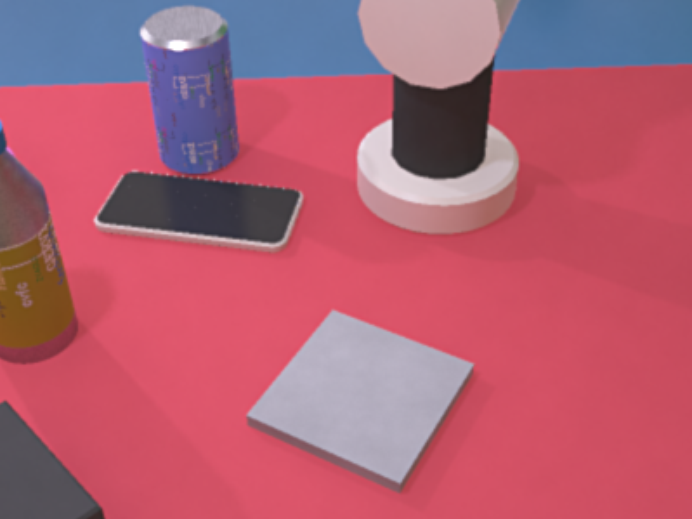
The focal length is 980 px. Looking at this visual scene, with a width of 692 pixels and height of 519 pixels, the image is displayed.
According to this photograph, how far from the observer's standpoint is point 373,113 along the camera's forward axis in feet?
2.86

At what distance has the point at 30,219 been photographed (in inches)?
23.01

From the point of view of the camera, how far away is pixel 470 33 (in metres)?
0.63

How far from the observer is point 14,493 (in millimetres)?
528

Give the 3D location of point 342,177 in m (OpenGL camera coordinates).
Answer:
(-0.003, 0.067, -0.799)

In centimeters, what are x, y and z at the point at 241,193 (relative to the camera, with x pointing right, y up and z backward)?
(-8.2, 5.2, -77.0)

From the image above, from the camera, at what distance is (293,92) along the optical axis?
900 mm

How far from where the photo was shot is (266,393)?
61.2cm

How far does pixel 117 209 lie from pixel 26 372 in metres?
0.16

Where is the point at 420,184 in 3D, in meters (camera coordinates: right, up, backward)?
(0.056, 0.056, -0.732)

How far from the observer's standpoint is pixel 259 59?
2170mm

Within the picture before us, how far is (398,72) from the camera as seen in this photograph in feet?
2.20

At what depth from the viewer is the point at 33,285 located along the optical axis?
2.000 feet
